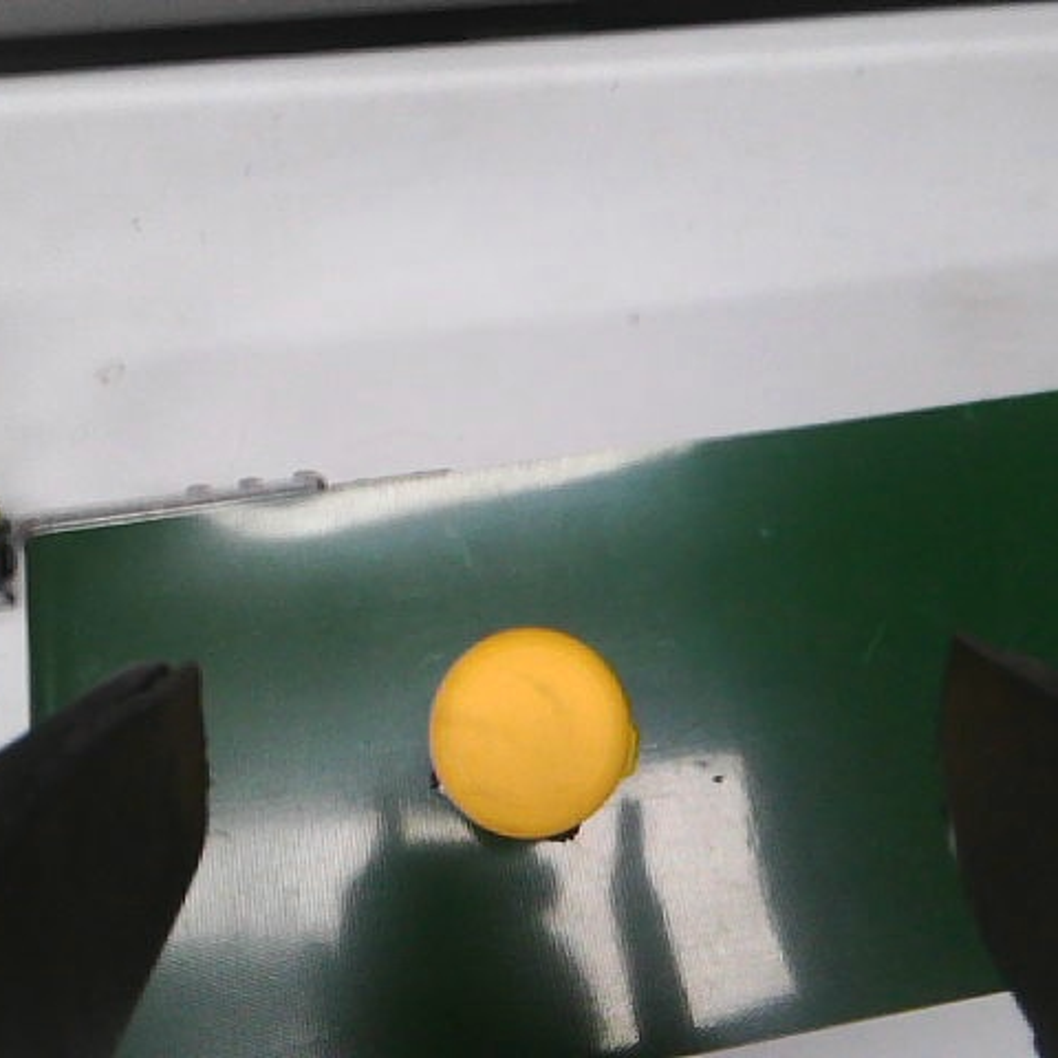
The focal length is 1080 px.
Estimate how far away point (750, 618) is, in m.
0.284
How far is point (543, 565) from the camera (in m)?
0.285
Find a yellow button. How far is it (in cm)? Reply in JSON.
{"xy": [532, 715], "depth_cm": 19.2}
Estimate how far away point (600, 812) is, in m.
0.267
